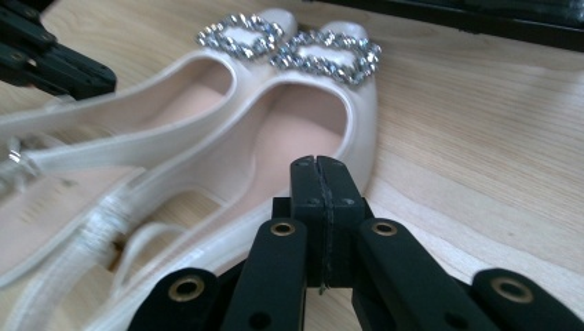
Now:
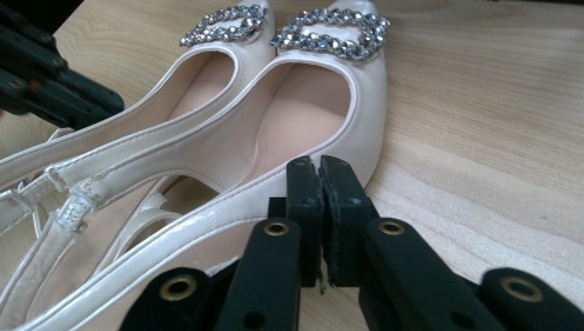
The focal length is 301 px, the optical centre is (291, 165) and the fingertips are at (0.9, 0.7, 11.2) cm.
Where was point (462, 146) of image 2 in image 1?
[443, 167]
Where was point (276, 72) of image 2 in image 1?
[274, 90]
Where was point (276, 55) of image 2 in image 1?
[274, 74]
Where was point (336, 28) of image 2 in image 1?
[332, 51]
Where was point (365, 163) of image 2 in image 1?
[357, 179]
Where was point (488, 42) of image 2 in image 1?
[468, 71]
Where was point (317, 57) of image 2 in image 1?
[316, 79]
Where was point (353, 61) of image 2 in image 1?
[349, 84]
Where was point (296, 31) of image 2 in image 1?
[294, 51]
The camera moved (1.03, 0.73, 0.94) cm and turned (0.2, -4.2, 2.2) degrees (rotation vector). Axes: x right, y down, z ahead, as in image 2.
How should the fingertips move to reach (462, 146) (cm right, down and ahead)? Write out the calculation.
In image 1: (443, 167)
Lens distortion: small
Without the rotation = (443, 167) rotated by (-0.2, 4.2, -2.2) degrees = (472, 162)
Disparity in y = 162 - 146 = 16 px
Pixels from centre = 162 - 165 = -3 px
Depth = (focal length * move down - pixels from centre * move ahead) / disparity = (301 * 0.73 - (-3) * 0.94) / 16 = (219.73 - (-2.82)) / 16 = 222.55 / 16 = 13.9 cm
Right of the camera = (x - centre x) * depth / focal length = (462 - 291) * 13.9 / 301 = 7.9 cm
Down from the camera = (y - centre y) * depth / focal length = (146 - 165) * 13.9 / 301 = -0.9 cm
Offset = (right, down, depth) - fingertips = (7.9, -0.9, 13.9) - (0.9, 0.7, 11.2) = (7.0, -1.6, 2.7) cm
If I closed now, would that point be between the fingertips? no
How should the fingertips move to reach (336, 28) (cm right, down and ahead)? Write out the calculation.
In image 1: (332, 51)
Lens distortion: small
Without the rotation = (332, 51) rotated by (-0.2, 4.2, -2.2) degrees = (350, 49)
Disparity in y = 49 - 28 = 21 px
Pixels from centre = 49 - 165 = -116 px
Depth = (focal length * move down - pixels from centre * move ahead) / disparity = (301 * 0.73 - (-116) * 0.94) / 21 = (219.73 - (-109.04)) / 21 = 328.77 / 21 = 15.7 cm
Right of the camera = (x - centre x) * depth / focal length = (336 - 291) * 15.7 / 301 = 2.3 cm
Down from the camera = (y - centre y) * depth / focal length = (28 - 165) * 15.7 / 301 = -7.1 cm
Offset = (right, down, depth) - fingertips = (2.3, -7.1, 15.7) - (0.9, 0.7, 11.2) = (1.4, -7.8, 4.5) cm
If I closed now, would that point be between the fingertips? no
